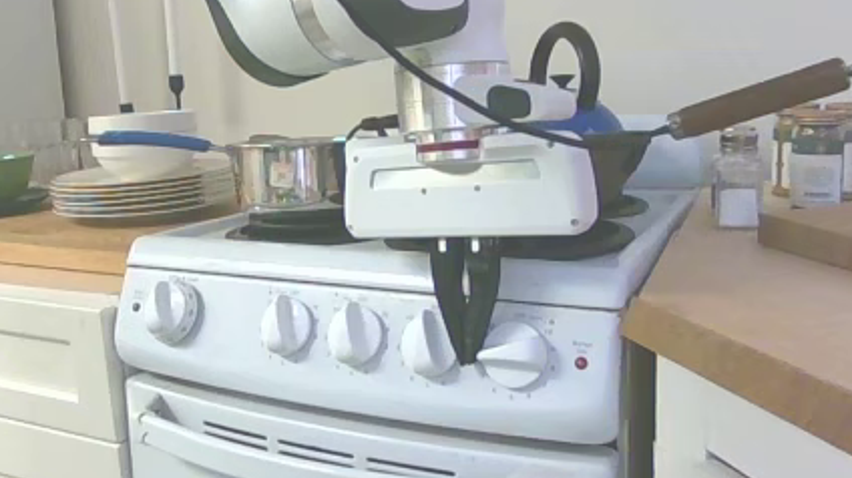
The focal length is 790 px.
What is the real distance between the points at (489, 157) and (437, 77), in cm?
6.9
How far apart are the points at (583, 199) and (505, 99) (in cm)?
8.6
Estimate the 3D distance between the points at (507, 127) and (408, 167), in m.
0.093
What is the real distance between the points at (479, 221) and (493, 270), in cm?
4.5
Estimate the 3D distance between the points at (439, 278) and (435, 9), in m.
0.209
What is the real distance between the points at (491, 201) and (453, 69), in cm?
9.8
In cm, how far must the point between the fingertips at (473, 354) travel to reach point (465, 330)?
2.1
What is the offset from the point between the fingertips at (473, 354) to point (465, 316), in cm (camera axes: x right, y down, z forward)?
-0.7, -3.1, -1.1
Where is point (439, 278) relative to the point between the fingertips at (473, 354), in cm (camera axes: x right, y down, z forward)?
-2.6, -5.8, -0.1
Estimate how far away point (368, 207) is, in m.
0.629
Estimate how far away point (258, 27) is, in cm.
54.7
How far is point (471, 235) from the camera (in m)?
0.588
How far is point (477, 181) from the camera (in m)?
0.574
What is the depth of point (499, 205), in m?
0.566
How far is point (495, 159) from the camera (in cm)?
56.8
